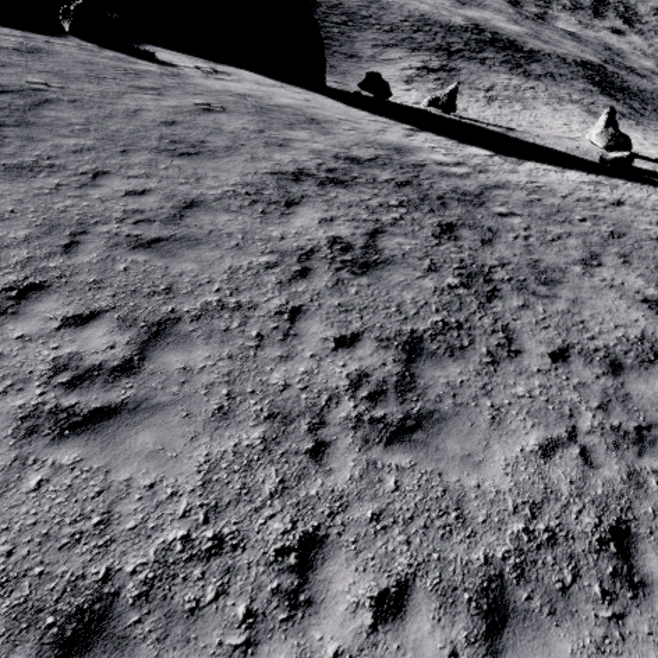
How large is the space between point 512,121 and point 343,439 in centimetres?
4155

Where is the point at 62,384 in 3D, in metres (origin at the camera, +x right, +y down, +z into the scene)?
(-3.49, 0.74, 5.95)

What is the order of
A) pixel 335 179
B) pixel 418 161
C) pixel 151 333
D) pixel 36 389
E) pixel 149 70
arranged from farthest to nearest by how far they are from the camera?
pixel 149 70
pixel 418 161
pixel 335 179
pixel 151 333
pixel 36 389

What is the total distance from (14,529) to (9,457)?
91cm

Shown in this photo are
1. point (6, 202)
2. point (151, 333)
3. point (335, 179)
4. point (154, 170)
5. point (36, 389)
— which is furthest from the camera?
point (335, 179)

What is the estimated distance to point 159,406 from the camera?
19.5ft

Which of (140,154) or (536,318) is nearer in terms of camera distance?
(536,318)

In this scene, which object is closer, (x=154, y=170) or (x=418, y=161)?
(x=154, y=170)

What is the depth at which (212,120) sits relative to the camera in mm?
13856

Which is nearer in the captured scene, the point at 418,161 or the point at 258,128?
the point at 258,128

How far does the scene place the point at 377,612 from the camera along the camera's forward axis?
4.38 m

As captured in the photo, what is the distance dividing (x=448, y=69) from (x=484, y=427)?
59.0 metres

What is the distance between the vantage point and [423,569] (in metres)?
4.80

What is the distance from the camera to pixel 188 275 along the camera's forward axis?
814 cm

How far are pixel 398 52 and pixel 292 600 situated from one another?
63321mm

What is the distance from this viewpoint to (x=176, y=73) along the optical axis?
17.1 meters

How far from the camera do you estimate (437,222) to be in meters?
11.7

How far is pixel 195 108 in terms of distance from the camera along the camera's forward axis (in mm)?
14454

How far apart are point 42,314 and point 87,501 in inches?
130

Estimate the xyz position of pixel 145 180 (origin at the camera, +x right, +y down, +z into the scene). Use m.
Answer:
(-4.05, -3.25, 10.39)

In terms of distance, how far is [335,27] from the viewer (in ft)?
186

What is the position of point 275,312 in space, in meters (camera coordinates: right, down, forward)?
(-0.91, -0.25, 7.79)

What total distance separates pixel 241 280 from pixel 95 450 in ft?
13.0
